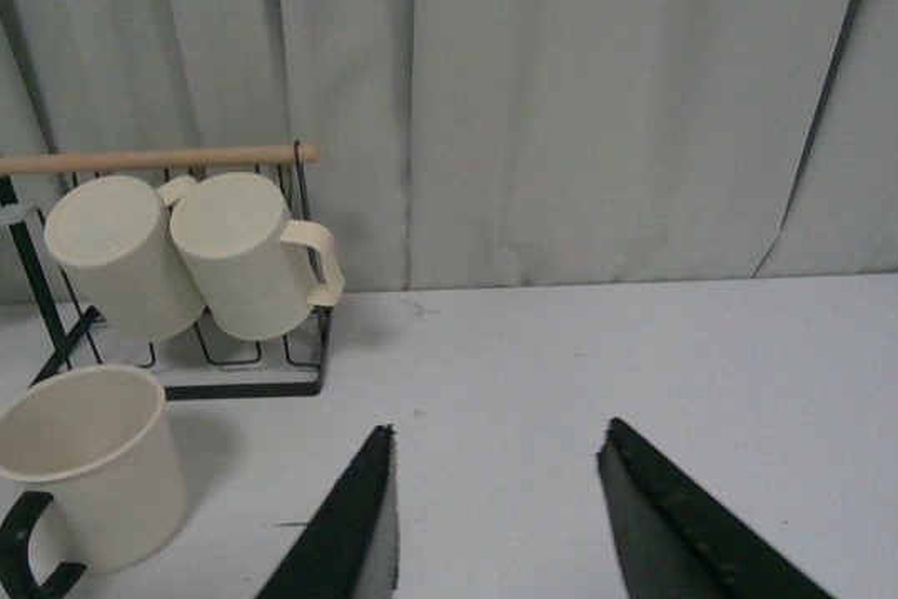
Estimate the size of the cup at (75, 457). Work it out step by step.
True span ≈ 11.5 cm
Endpoints: (57, 375), (100, 571)
Span in pixels = √((100 − 57)² + (571 − 375)²) = 201 px
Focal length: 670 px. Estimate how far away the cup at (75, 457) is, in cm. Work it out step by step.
Distance from the camera = focal length × true span ÷ span in pixels = 670 × 11.5 ÷ 201 = 38.3 cm
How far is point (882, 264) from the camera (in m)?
0.654
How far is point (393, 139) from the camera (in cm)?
54.0
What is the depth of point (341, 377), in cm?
53.2
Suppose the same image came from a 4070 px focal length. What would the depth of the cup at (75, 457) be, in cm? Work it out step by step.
Distance from the camera = focal length × true span ÷ span in pixels = 4070 × 11.5 ÷ 201 = 232.9 cm
